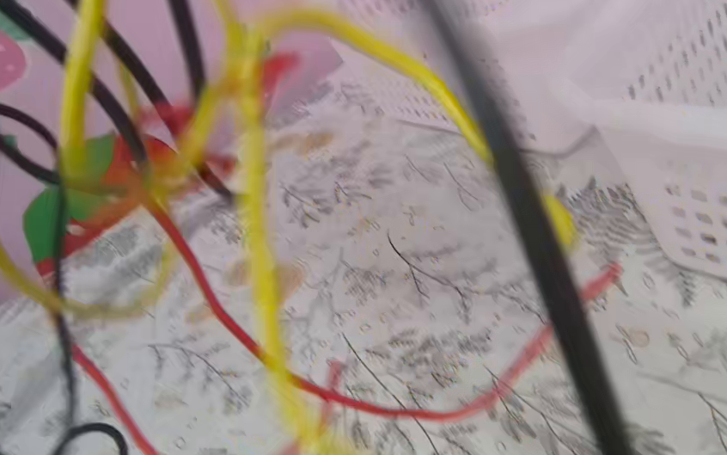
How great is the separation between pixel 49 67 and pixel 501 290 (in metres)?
0.472

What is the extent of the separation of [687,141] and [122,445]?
1.030 feet

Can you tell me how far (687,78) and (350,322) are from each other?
0.217m

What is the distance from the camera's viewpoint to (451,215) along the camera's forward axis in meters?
0.369

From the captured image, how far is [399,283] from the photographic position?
0.339m

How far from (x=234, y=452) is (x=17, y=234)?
0.398m

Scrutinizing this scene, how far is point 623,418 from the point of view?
0.705 ft

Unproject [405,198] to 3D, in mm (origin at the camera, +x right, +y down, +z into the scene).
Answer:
(32, -19, 405)

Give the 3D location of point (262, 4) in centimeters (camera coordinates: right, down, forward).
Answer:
(-10.4, -22.7, 66.7)

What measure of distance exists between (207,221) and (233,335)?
157 mm

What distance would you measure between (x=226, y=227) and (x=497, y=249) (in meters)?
0.238

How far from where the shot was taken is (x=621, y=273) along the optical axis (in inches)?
10.75

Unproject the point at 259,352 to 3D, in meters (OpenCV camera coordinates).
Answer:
(-0.057, 0.067, 0.340)

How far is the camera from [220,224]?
1.593ft

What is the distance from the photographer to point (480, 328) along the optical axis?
285 millimetres

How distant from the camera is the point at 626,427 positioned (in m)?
0.209

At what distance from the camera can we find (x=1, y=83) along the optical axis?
554 mm

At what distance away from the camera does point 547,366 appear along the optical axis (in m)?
0.250
